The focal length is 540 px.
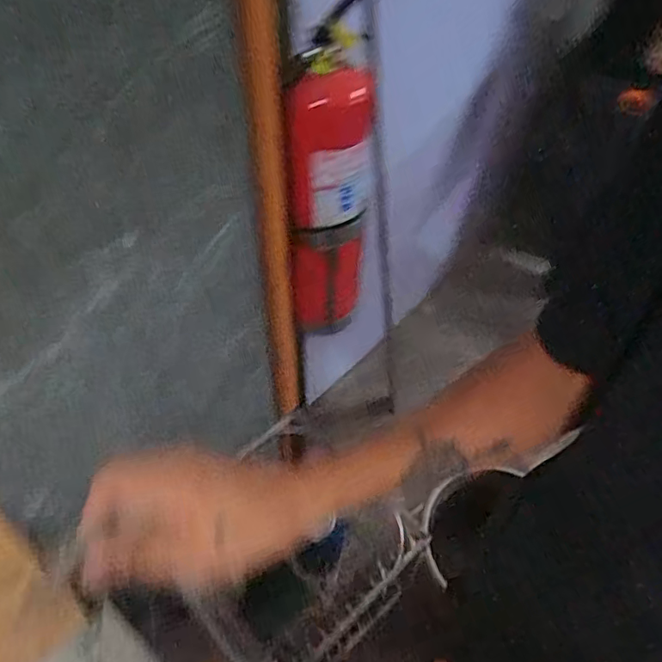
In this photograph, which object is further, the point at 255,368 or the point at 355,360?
the point at 355,360

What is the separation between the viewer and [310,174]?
87.2 centimetres

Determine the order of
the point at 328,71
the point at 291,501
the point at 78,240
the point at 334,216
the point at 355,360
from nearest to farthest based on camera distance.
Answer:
1. the point at 291,501
2. the point at 78,240
3. the point at 328,71
4. the point at 334,216
5. the point at 355,360

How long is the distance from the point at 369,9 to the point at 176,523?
791 millimetres

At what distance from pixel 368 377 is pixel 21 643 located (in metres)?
1.353

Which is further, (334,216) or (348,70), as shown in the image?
(334,216)

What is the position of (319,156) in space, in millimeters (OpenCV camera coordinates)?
(-18, -282, 863)

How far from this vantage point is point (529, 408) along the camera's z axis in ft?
1.307

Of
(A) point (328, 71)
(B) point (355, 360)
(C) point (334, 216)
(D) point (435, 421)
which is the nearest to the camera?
(D) point (435, 421)

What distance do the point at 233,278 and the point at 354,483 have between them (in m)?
0.470

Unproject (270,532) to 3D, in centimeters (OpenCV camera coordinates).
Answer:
(-4.0, 13.2, 35.9)

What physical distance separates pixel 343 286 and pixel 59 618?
2.414ft

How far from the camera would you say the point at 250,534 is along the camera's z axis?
356 mm

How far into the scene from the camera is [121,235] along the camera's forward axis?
0.623 meters

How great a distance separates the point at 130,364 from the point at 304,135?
425mm

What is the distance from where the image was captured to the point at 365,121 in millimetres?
895

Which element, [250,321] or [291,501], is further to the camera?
[250,321]

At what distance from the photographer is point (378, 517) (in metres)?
0.376

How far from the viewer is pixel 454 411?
1.340 ft

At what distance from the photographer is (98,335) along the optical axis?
652mm

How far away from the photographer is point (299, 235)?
937 mm

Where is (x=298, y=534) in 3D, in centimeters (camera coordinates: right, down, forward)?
(-2.1, 13.5, 36.3)

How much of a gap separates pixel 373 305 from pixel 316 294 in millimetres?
548
